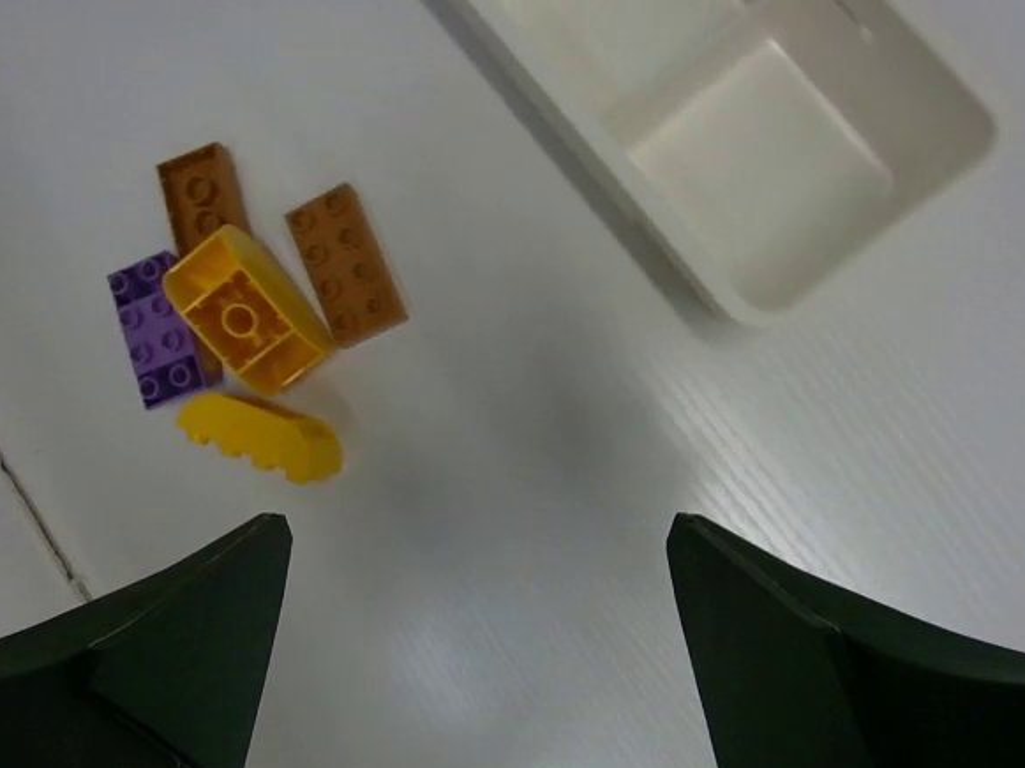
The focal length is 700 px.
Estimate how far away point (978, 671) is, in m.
0.07
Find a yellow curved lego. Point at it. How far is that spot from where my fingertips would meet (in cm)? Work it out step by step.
Where the fingertips would meet: at (476, 533), depth: about 14.9 cm
Yellow curved lego: at (293, 442), depth: about 27.4 cm
Forward = object depth - fingertip depth = 27.4 - 14.9 = 12.5 cm
Right of the fingertips: about -7.4 cm
Down from the fingertips: about -1.8 cm
Straight-line distance = sqrt(forward^2 + right^2 + down^2) = sqrt(12.5^2 + (-7.4)^2 + (-1.8)^2) = 14.6 cm
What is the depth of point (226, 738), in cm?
11.3
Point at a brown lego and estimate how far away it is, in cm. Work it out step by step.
Pixel: (348, 274)
Edges: (317, 199), (374, 334)
Size in the image = sqrt((374 - 317)^2 + (334 - 199)^2) = 147 px
Actual size: about 6.5 cm
Distance from the camera = focal length * actual size / size in the image = 700 * 6.5 / 147 = 31.0 cm
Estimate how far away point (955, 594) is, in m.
0.26
